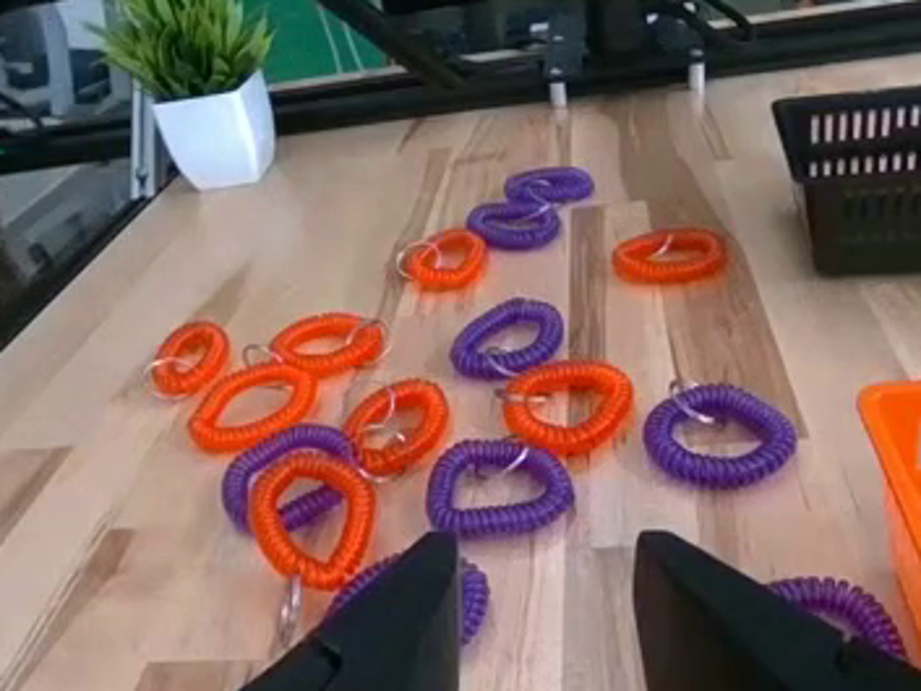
Input: If a plate must go to the left of both the purple coil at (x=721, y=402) and the orange keychain at (x=564, y=376) in the image, which one must it go beside, the purple coil or the orange keychain at (x=564, y=376)?
A. the orange keychain
B. the purple coil
Output: A. the orange keychain
Input: Suppose I mirror this picture across its horizontal axis. Would the purple coil then appear on the right or left?
A. left
B. right
Output: B. right
